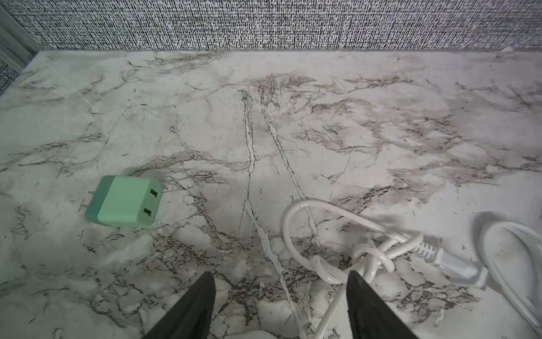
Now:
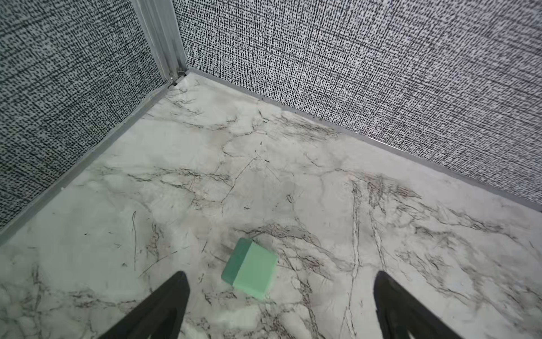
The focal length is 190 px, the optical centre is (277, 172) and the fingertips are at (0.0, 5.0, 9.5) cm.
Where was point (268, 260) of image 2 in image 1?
[137, 184]
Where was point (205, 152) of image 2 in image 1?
[70, 121]
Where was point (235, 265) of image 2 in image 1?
[97, 203]
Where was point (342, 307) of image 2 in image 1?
[241, 201]
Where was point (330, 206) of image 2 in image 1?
[220, 120]
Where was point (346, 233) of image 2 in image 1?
[239, 138]
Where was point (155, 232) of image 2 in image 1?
[20, 214]
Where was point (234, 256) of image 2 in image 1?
[96, 195]
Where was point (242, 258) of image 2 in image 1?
[105, 193]
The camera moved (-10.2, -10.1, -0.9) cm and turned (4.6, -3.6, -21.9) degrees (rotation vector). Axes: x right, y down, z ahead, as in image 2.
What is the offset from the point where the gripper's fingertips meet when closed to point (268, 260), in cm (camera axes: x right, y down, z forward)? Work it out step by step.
Match in image 1: (137, 184)
Lens distortion: small
Without the rotation = (137, 184) rotated by (-4.6, 3.6, 21.9) degrees = (157, 149)
Disparity in x = 157 − 268 = -111 px
Pixels from centre = 157 − 277 = -120 px
Depth = (focal length × move right − pixels from centre × move ahead) / disparity = (190 × (-10.2) − (-120) × (-0.9)) / (-111) = (-1938 − 108) / (-111) = -2046 / (-111) = 18.4 cm
Right of the camera ≈ -0.9 cm
Down from the camera ≈ 8.1 cm
Offset = (right, down, depth) − fingertips = (-0.9, 8.1, 18.4) − (0.0, 5.0, 9.5) = (-0.9, 3.1, 8.9) cm
Between the fingers? no
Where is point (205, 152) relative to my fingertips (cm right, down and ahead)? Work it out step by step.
Match in image 1: (70, 121)
Lens distortion: small
Without the rotation = (70, 121) rotated by (-4.6, 3.6, 21.9) degrees = (128, 75)
Disparity in x = 128 − 205 = -77 px
Pixels from centre = 128 − 277 = -149 px
Depth = (focal length × move right − pixels from centre × move ahead) / disparity = (190 × (-10.2) − (-149) × (-0.9)) / (-77) = (-1938 − 134.1) / (-77) = -2072.1 / (-77) = 26.9 cm
Right of the camera ≈ -10.2 cm
Down from the camera ≈ -2.6 cm
Offset = (right, down, depth) − fingertips = (-10.2, -2.6, 26.9) − (0.0, 5.0, 9.5) = (-10.2, -7.6, 17.4) cm
Between the fingers? no
